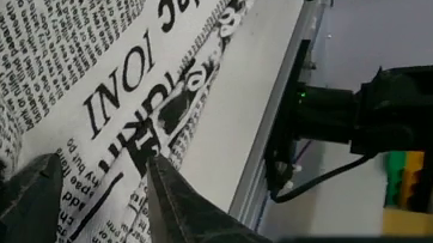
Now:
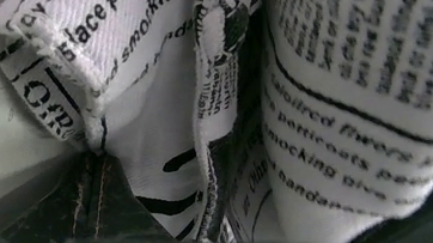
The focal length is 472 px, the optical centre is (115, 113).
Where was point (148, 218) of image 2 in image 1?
on the gripper
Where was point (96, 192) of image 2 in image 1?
on the gripper
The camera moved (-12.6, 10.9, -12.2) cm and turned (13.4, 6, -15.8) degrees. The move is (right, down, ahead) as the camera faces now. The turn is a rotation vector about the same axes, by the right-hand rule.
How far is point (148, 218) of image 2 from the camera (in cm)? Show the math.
Same point in image 1: it moves with the camera, so can't triangulate
Depth ≈ 9.2 cm
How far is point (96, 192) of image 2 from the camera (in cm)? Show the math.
Same point in image 1: it moves with the camera, so can't triangulate
Depth ≈ 10.9 cm
